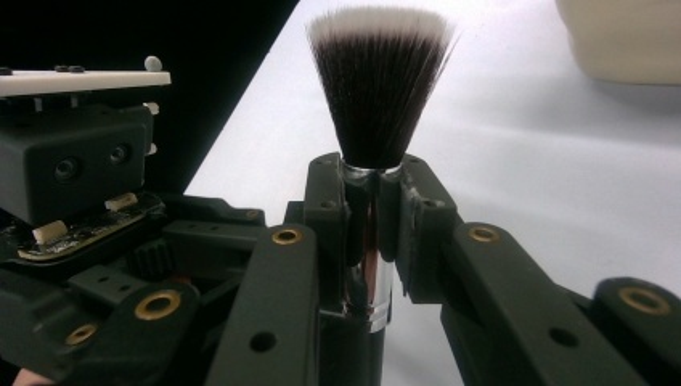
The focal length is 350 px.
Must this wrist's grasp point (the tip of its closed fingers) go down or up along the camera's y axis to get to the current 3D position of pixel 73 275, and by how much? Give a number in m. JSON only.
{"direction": "down", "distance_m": 0.018}

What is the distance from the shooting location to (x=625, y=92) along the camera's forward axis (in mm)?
167

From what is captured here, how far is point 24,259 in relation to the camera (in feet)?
0.361

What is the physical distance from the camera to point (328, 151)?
0.301m

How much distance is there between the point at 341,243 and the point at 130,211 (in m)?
0.105

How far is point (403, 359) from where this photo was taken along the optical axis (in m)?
0.182

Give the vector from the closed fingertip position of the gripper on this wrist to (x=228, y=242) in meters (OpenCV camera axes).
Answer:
(-0.052, 0.010, 0.023)

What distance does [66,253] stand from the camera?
0.377 ft

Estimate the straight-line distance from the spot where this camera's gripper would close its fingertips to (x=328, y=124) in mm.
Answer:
219

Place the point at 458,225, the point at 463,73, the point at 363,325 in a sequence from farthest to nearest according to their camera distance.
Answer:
the point at 463,73, the point at 363,325, the point at 458,225

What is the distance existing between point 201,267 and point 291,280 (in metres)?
0.092

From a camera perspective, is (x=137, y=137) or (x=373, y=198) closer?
(x=373, y=198)

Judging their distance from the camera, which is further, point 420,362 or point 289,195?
point 289,195

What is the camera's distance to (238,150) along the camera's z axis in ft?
1.359

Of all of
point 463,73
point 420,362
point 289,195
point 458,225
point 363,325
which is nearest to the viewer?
point 458,225

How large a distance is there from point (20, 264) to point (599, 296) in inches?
6.10

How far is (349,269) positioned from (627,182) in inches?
5.34

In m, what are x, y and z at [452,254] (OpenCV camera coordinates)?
(0.025, 0.013, 0.076)

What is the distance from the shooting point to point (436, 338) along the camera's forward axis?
0.576ft

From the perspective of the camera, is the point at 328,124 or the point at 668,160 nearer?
the point at 668,160

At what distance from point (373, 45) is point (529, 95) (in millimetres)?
157

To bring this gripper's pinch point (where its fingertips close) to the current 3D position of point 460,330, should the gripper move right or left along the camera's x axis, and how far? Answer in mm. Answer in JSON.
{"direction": "right", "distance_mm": 17}

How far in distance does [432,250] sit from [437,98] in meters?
0.187

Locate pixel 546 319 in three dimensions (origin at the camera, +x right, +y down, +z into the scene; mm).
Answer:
(32, 19, 53)

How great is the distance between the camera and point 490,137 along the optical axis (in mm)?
204

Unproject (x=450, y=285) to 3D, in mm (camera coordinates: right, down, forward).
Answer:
(25, 21, 78)

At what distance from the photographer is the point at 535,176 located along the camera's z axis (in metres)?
0.178
